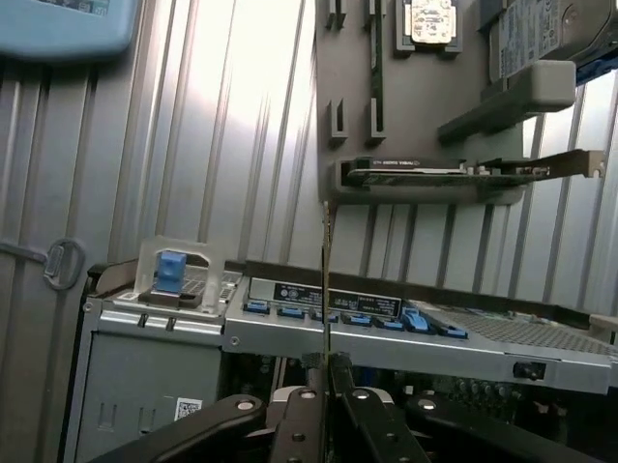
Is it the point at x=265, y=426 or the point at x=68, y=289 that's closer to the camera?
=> the point at x=265, y=426
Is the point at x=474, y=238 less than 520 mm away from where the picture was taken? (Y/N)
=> Y
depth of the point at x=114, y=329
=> 190 mm
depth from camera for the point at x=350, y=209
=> 374 mm
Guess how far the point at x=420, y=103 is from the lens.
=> 370 mm
